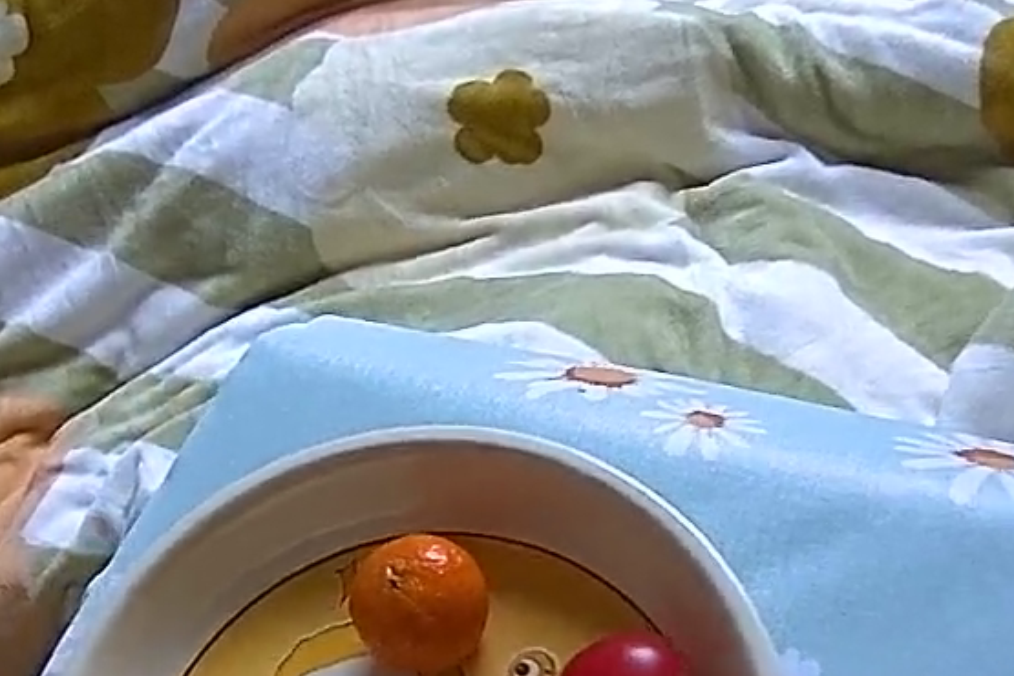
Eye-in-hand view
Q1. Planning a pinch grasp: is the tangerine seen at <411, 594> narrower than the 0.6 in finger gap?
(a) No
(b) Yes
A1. (a) No

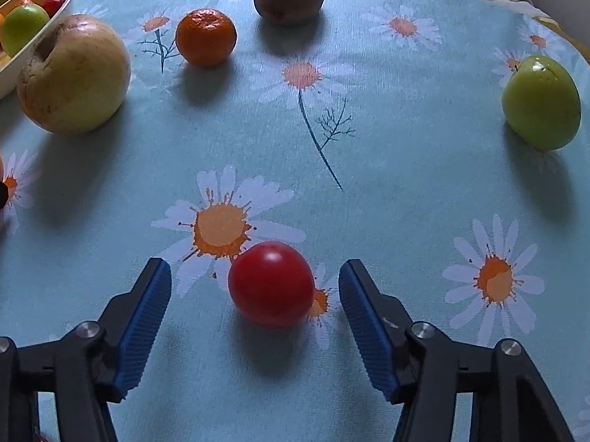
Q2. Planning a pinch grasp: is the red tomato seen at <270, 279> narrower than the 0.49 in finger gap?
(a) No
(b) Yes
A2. (a) No

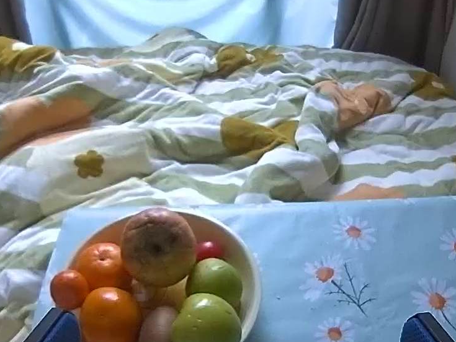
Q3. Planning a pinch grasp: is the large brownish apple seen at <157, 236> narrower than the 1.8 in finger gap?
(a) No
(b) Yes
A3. (a) No

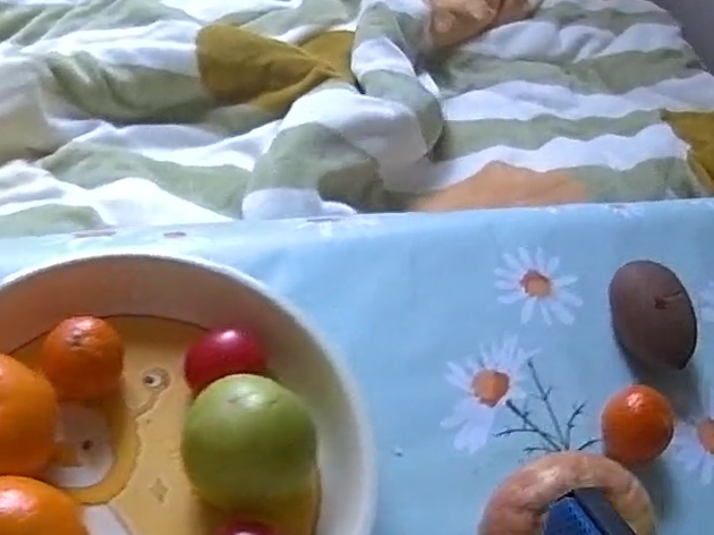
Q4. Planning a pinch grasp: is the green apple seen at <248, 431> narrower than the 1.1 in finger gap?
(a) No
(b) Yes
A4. (a) No

